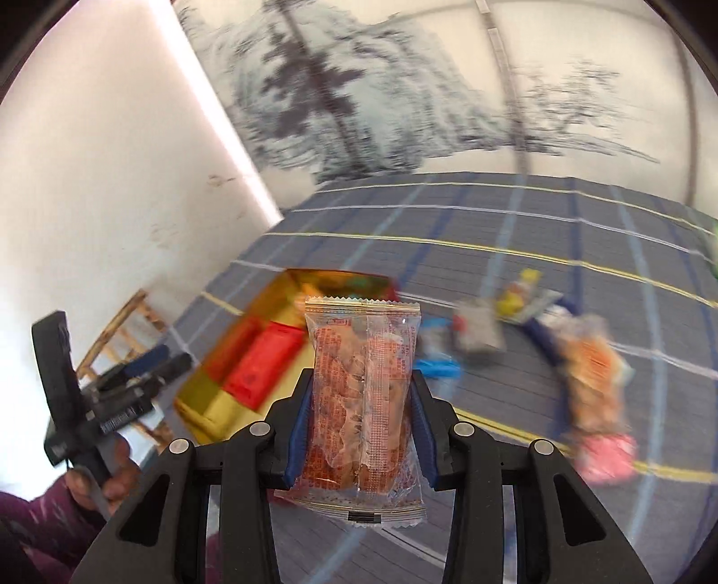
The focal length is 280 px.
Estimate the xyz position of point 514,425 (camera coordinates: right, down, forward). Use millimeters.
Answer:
(118, 93, 174)

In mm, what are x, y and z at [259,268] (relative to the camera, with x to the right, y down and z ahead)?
(-200, -70, 519)

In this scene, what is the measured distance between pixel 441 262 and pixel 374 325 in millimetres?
246

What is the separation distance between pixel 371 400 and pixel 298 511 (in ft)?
0.533

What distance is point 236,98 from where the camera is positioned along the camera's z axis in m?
0.742

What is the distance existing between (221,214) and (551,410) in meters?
1.225

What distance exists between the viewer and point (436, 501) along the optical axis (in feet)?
0.510

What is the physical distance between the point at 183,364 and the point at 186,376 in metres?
0.187

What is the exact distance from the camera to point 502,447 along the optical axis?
7.1cm

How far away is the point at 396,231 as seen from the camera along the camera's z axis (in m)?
0.435

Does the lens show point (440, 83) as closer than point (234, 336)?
No

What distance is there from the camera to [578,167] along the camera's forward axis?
1.439 ft

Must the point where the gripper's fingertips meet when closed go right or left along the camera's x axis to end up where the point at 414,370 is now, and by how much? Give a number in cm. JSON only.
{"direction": "right", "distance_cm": 2.2}

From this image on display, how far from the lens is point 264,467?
64 millimetres

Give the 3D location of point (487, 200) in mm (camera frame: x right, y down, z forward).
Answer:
(219, -178, 417)

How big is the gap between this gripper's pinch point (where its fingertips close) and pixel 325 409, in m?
0.030

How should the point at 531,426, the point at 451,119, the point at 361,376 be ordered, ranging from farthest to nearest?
the point at 451,119 → the point at 531,426 → the point at 361,376

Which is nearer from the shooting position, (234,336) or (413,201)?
(234,336)

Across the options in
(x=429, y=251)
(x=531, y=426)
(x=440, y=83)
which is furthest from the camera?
(x=440, y=83)

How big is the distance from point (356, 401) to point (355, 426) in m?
0.010

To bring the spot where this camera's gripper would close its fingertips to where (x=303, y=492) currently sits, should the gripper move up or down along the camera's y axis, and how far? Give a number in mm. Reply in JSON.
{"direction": "down", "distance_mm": 38}

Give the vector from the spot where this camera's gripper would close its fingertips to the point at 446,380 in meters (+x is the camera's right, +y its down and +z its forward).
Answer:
(0.074, 0.030, 0.097)

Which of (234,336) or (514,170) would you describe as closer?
(234,336)

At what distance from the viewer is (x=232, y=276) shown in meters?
0.548

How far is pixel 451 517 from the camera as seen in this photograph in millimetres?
143

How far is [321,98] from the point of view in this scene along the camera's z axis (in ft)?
2.133

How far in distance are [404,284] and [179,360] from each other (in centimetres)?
26.4
